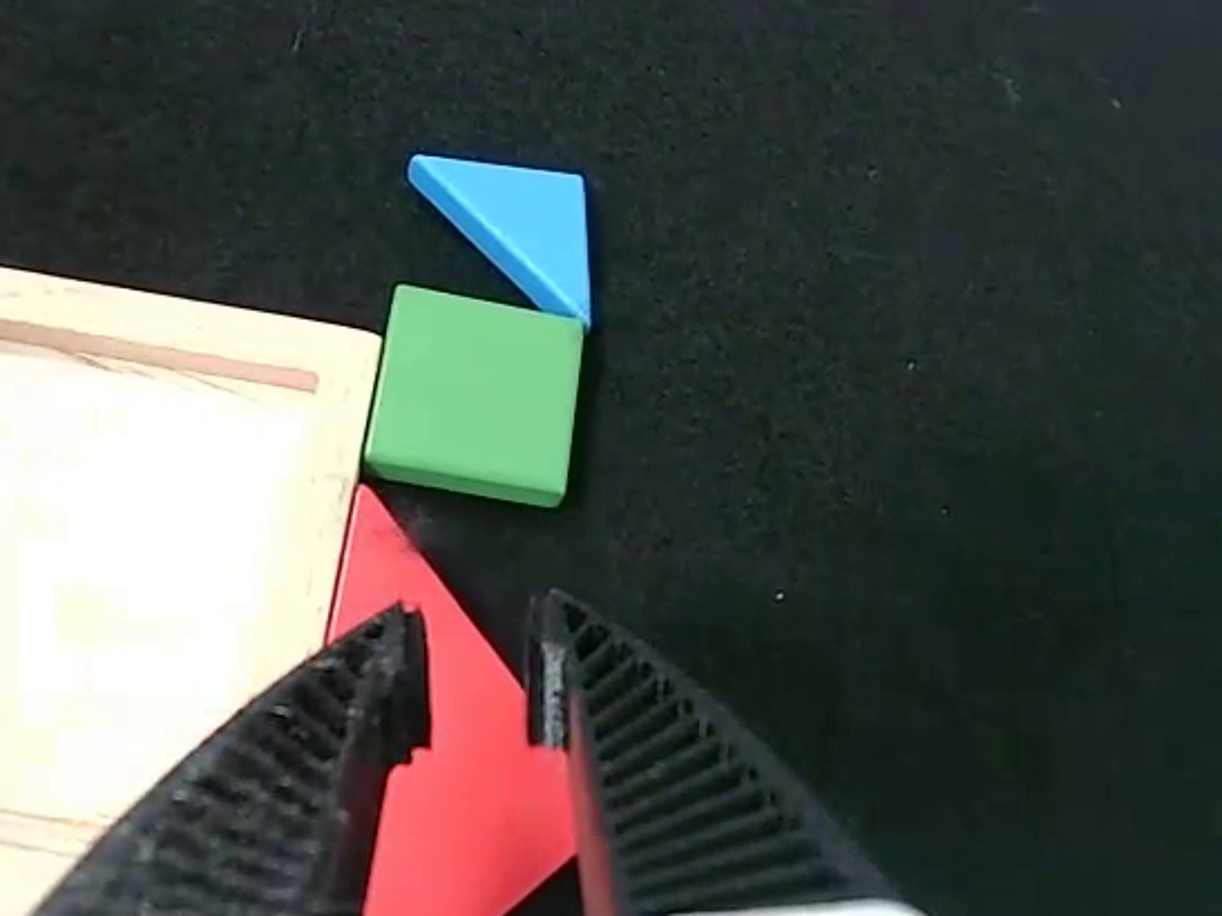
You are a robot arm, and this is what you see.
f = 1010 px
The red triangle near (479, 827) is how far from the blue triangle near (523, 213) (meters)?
0.112 m
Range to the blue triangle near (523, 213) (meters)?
Roughly 0.194 m.
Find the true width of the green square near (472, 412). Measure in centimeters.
3.5 cm or so.
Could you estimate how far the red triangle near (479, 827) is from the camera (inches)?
6.2 in or so.
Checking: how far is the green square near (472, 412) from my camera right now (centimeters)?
The depth is 17.7 cm.
